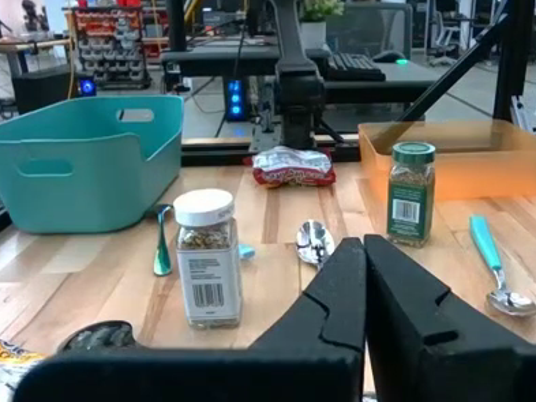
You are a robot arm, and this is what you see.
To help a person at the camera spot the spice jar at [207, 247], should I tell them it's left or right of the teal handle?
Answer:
Left
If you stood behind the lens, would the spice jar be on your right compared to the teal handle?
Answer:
No
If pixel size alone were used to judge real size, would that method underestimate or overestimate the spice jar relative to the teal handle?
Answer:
Overestimate
